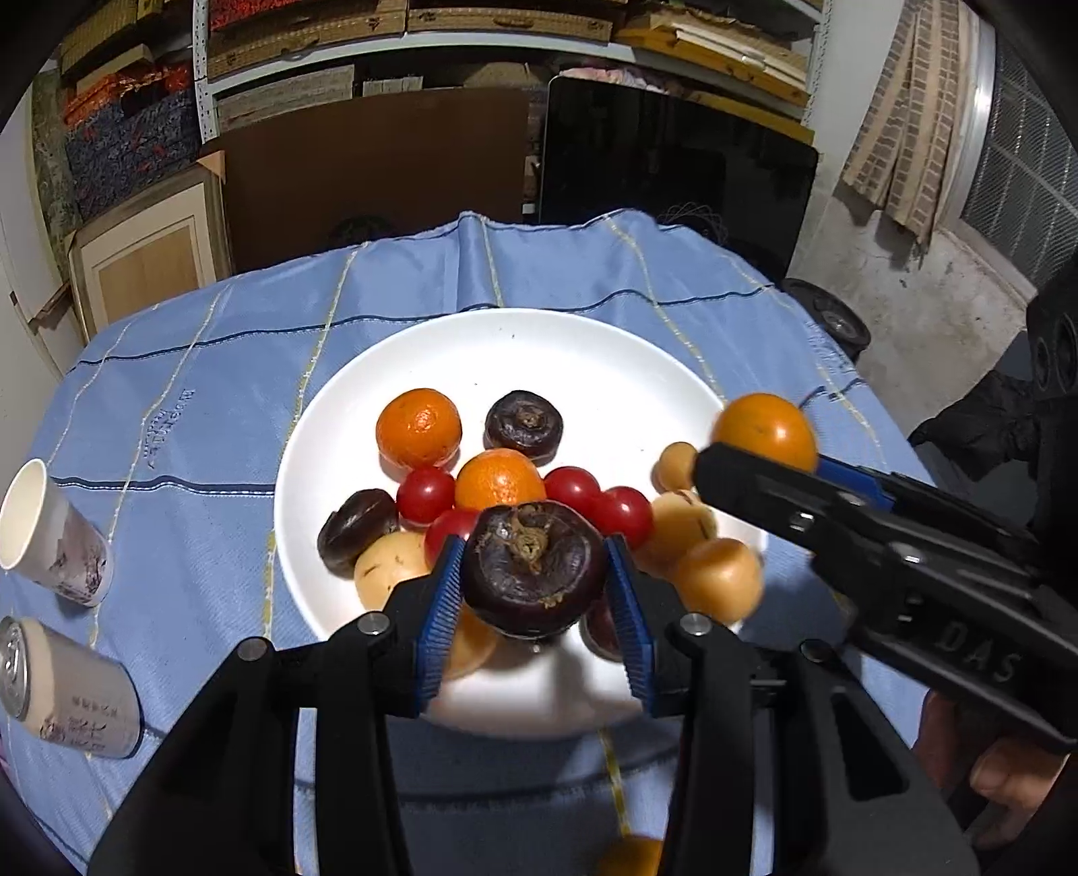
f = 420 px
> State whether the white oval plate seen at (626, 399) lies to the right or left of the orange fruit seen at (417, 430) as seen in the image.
right
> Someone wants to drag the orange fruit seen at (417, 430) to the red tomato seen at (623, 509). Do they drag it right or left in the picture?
right
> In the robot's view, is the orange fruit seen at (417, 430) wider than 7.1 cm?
no
